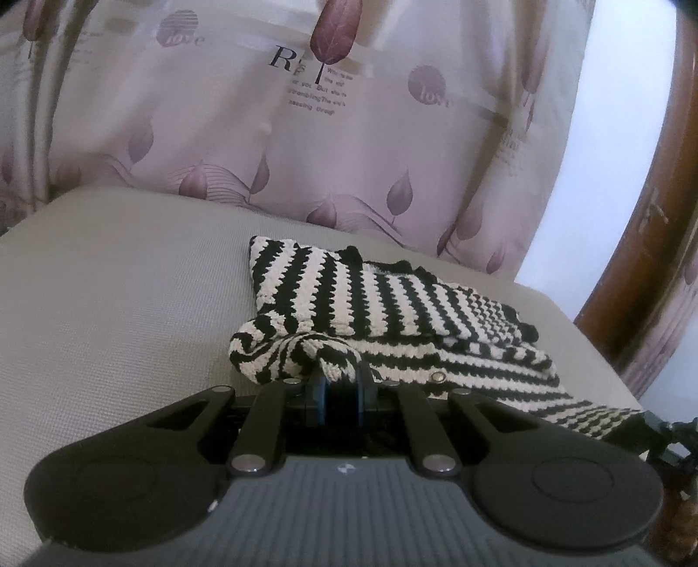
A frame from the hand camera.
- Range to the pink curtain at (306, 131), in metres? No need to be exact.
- around 0.49 m
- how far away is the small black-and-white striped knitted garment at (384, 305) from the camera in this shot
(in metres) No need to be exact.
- around 0.38 m
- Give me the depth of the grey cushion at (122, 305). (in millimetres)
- around 281 mm
